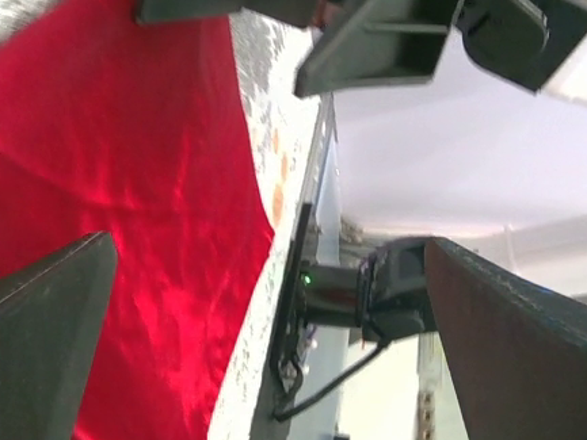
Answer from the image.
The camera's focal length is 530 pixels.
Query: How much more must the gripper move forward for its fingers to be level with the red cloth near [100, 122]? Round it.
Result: 6 centimeters
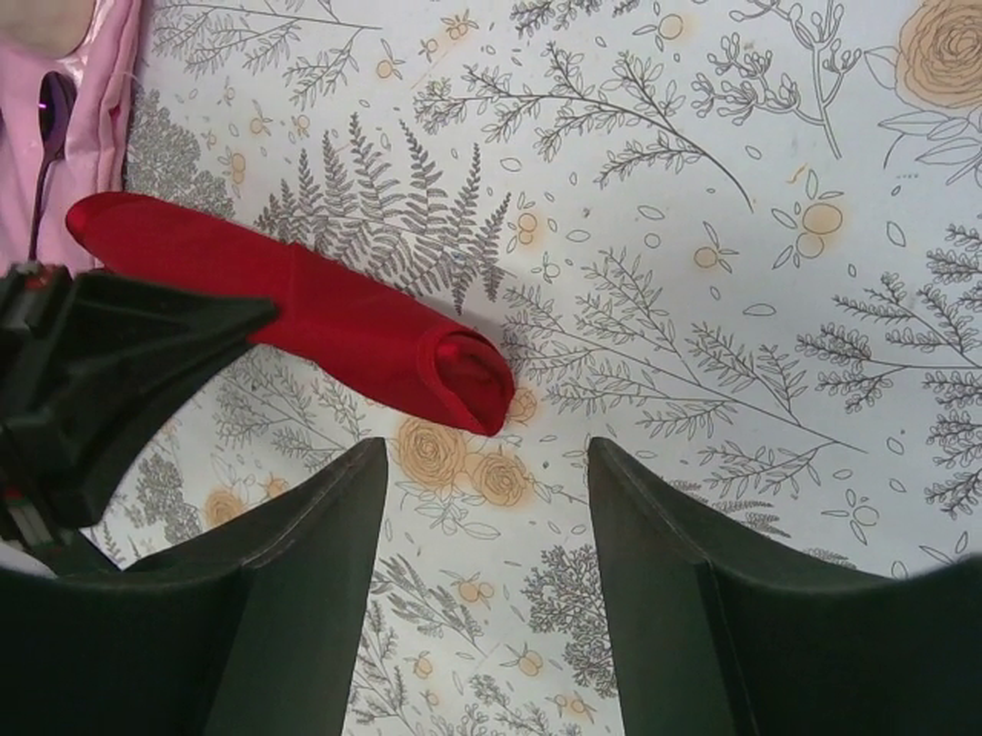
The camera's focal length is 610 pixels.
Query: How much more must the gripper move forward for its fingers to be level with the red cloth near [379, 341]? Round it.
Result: 10 centimeters
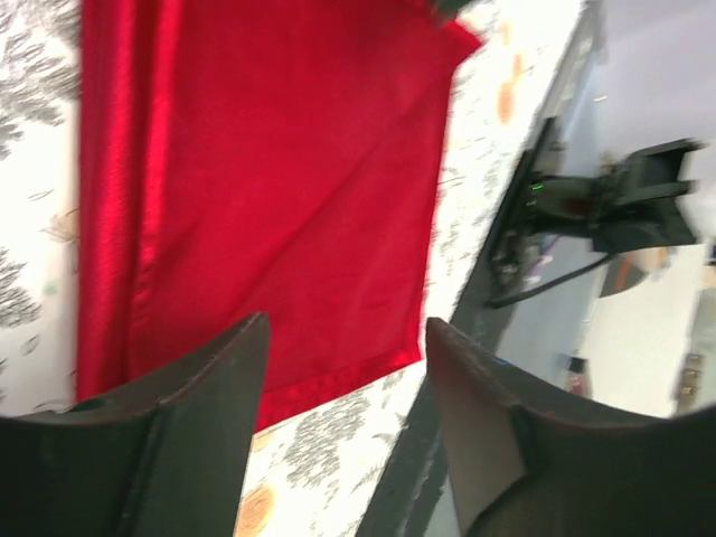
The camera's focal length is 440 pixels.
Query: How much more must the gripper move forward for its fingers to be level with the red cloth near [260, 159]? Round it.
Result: 8 centimeters
